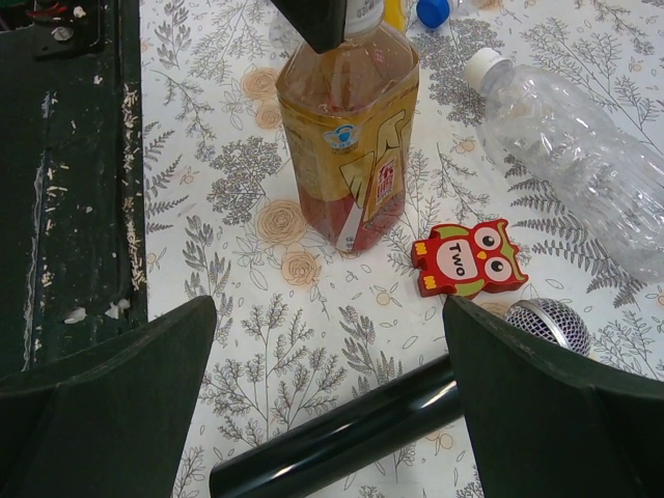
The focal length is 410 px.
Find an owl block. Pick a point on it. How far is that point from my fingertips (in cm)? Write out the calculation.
Where the fingertips would meet: at (328, 306), depth ≈ 14.9 cm
Owl block: at (464, 261), depth ≈ 27.5 cm
Forward = object depth − fingertip depth = 27.5 − 14.9 = 12.6 cm
Right of the fingertips ≈ 9.0 cm
Down from the fingertips ≈ -1.3 cm
Distance = √(forward² + right² + down²) = √(12.6² + 9.0² + (-1.3)²) = 15.5 cm
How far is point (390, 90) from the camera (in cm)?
18.0
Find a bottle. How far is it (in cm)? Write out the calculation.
Location: (603, 173)
Edge pixels: (552, 186), (609, 118)
Apparent size = √((609 − 552)² + (186 − 118)²) = 89 px
Actual size ≈ 6.3 cm
Depth = focal length × actual size / apparent size = 410 × 6.3 / 89 = 29.0 cm
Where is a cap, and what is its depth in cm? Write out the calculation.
Location: (434, 15)
Edge pixels: (417, 14), (449, 14)
Apparent size = 449 − 417 = 32 px
Actual size ≈ 2.9 cm
Depth = focal length × actual size / apparent size = 410 × 2.9 / 32 = 37.2 cm
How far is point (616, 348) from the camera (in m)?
0.264
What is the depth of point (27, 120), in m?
0.376
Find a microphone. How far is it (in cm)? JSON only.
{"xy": [358, 433], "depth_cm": 22.3}
